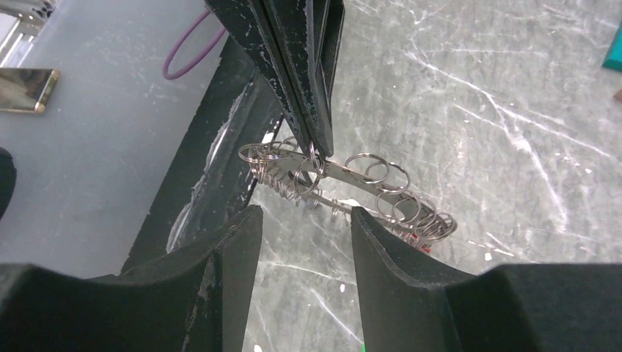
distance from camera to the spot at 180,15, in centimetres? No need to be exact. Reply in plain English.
Measured from the camera, the spot at 180,15 is 49 centimetres away.
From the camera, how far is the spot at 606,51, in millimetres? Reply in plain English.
The spot at 606,51 has a depth from the camera of 334 millimetres.
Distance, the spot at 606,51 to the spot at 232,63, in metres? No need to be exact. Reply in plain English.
The Euclidean distance from the spot at 606,51 to the spot at 232,63 measures 0.43 metres.
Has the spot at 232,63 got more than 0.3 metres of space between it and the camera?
Yep.
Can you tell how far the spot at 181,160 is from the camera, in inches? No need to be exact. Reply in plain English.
Looking through the camera, the spot at 181,160 is about 16 inches away.
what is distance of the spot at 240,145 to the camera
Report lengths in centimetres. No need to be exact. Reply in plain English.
In this image, the depth of the spot at 240,145 is roughly 39 centimetres.
